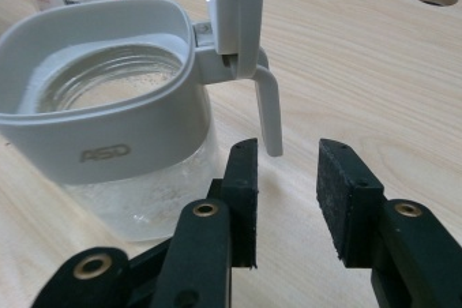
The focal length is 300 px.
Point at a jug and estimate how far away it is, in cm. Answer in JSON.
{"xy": [126, 150], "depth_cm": 10.3}
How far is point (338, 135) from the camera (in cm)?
21.8
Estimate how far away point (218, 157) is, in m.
0.20
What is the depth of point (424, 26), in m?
0.31
